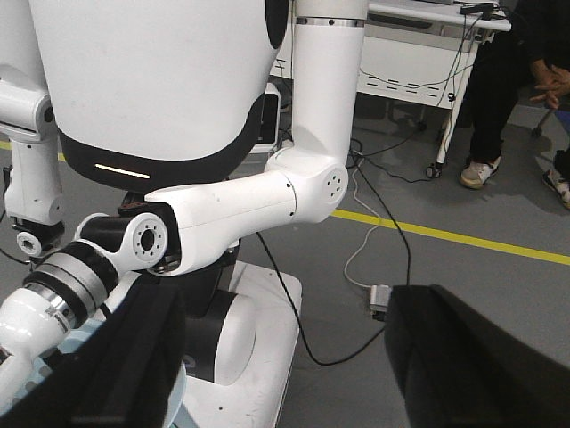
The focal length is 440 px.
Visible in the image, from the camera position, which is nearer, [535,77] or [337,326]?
[337,326]

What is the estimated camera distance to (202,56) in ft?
1.601

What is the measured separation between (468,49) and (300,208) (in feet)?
5.712

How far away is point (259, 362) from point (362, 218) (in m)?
1.097

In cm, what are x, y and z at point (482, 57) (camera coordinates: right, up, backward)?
(92.7, 66.8, -207.7)

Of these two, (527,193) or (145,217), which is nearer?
(145,217)

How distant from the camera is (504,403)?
7.5 centimetres

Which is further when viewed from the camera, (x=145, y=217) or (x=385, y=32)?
(x=385, y=32)

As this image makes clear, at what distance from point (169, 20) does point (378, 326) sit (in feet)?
4.050

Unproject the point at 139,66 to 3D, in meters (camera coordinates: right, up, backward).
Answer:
(-0.161, 0.148, -0.489)

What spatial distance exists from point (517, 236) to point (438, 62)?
2.777ft

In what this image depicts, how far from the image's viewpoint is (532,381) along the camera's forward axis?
0.076 m

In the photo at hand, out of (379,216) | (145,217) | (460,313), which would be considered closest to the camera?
(460,313)

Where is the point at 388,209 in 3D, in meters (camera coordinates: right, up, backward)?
(0.474, -0.042, -1.998)

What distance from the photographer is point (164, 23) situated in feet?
1.514

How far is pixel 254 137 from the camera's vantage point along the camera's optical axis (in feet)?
2.101

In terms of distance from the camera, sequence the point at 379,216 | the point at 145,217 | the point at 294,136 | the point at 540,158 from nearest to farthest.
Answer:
the point at 145,217, the point at 294,136, the point at 379,216, the point at 540,158

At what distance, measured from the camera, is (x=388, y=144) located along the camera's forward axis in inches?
99.74

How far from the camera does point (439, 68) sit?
201.8 centimetres

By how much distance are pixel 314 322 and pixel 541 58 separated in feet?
5.248

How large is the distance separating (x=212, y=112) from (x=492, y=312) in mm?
1397

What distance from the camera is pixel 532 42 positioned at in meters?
1.967

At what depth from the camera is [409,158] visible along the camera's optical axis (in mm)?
2411
